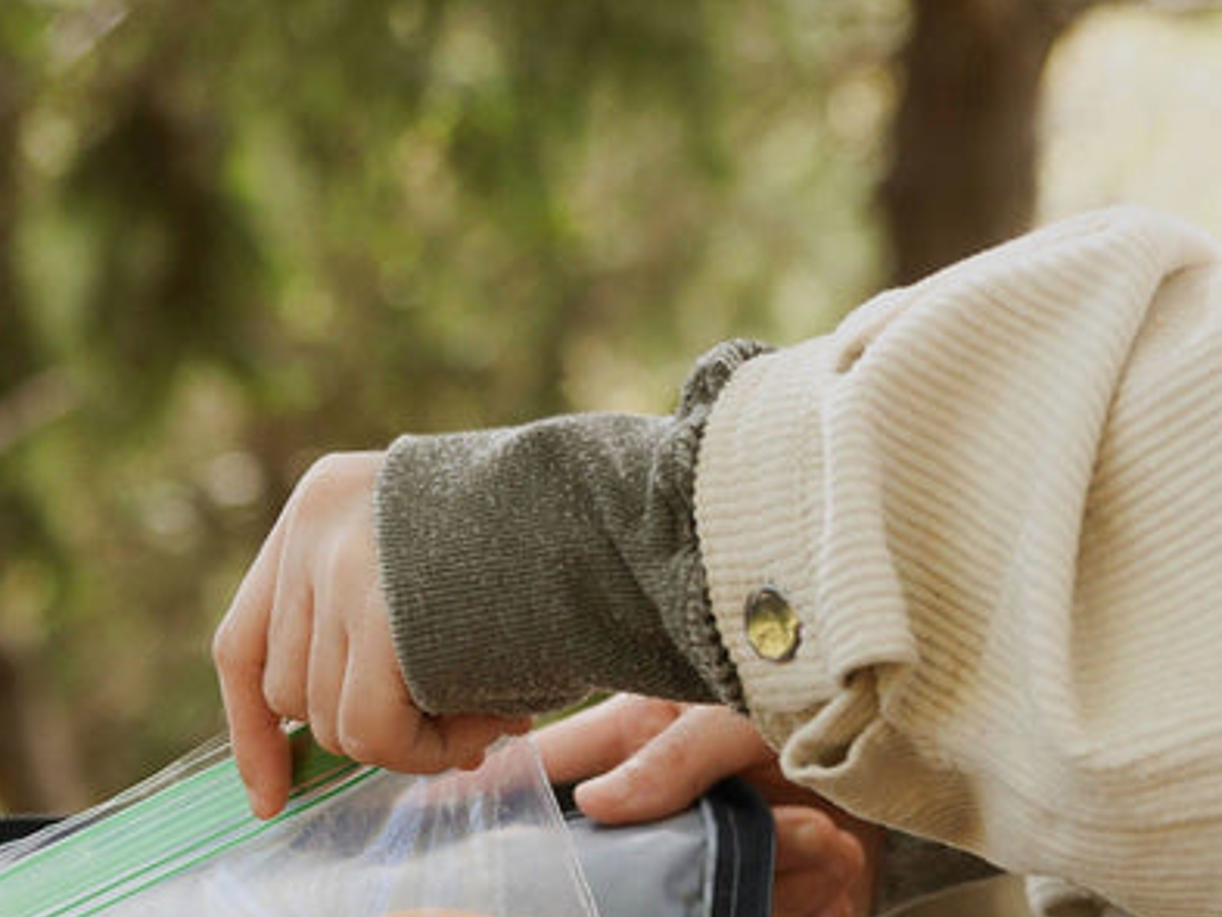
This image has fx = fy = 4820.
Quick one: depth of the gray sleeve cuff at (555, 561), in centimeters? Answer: 102.2
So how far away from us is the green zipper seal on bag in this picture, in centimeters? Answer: 106.0
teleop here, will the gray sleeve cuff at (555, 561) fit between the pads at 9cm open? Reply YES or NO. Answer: YES.
